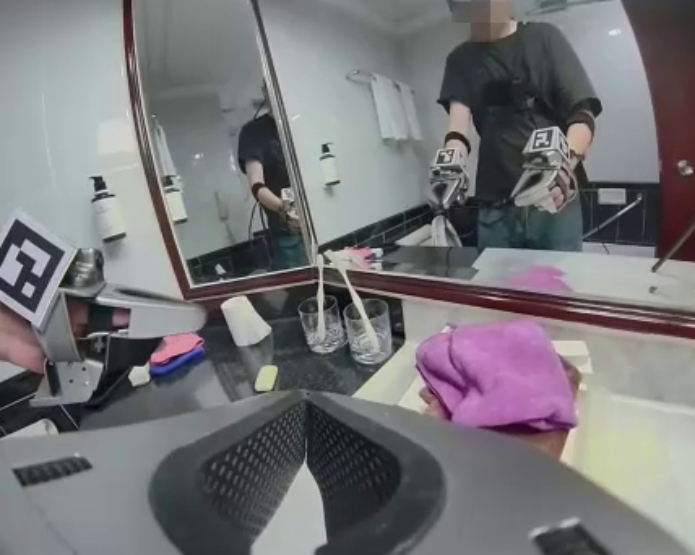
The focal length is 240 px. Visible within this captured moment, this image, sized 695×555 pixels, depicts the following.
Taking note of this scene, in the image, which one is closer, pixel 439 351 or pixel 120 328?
pixel 120 328

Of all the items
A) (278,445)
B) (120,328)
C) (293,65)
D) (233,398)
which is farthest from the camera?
(293,65)

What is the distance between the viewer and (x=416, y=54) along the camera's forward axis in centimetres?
131.2

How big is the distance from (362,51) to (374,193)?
85.4 centimetres

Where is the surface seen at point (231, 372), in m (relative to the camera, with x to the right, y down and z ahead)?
(-0.229, 0.196, 0.441)

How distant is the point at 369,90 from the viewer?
112.6 cm

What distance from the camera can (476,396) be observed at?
0.21 meters

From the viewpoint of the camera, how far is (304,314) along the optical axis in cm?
45.4

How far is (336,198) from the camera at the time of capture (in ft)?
3.32

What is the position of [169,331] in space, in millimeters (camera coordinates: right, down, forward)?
(-154, 50, 178)

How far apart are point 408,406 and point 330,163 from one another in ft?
2.83

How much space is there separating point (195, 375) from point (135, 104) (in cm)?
72.1

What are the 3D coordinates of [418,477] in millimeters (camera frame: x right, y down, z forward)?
(19, 48, 50)

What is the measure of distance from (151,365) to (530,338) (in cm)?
68.8

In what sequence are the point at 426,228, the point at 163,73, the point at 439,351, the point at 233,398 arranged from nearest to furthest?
the point at 439,351
the point at 233,398
the point at 163,73
the point at 426,228

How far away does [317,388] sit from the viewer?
1.242ft

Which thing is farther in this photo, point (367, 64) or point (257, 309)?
point (367, 64)

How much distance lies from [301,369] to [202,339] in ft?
0.95

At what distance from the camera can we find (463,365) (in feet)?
0.80

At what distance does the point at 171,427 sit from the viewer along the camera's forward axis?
0.184 feet

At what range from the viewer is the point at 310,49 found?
2.735ft

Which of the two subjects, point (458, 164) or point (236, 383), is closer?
point (236, 383)

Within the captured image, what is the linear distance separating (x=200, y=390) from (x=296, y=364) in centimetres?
19.5
